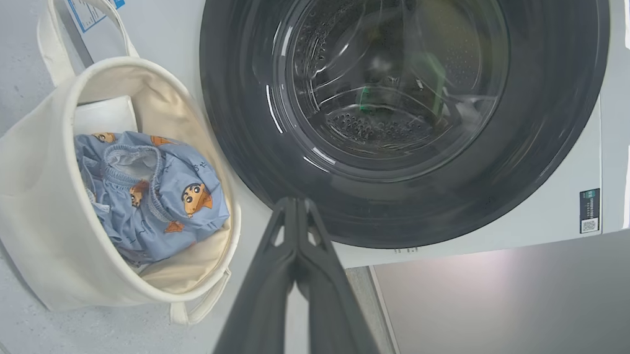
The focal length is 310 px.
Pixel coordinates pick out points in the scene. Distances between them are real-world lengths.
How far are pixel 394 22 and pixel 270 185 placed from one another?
0.943 ft

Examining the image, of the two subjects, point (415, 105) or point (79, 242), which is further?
point (415, 105)

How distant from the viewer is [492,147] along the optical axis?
0.393 m

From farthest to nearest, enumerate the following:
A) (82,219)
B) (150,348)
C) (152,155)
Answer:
1. (150,348)
2. (152,155)
3. (82,219)

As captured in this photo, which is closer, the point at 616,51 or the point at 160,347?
the point at 616,51

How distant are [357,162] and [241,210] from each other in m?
0.226

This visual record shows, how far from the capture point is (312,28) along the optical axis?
17.03 inches

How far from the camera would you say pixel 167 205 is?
1.192 feet

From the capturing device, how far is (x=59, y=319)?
15.87 inches

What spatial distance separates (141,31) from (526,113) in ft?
1.837

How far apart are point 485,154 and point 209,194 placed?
1.194 ft

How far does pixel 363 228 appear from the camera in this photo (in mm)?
463

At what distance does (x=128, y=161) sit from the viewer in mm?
374

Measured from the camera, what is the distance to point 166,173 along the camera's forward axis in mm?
389

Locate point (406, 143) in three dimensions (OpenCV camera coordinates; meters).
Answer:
(0.134, -0.047, 0.448)

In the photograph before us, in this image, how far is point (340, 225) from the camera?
18.49 inches

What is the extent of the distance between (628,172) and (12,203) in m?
0.748

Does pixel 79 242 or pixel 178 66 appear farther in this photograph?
pixel 178 66

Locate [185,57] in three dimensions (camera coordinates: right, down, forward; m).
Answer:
(-0.199, -0.183, 0.461)

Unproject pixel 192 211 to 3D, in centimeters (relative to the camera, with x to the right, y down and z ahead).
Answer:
(-15.3, 4.5, 37.8)

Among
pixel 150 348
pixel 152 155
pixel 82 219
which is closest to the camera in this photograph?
pixel 82 219

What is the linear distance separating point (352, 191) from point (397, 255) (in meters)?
0.139

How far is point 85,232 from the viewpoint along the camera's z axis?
284mm
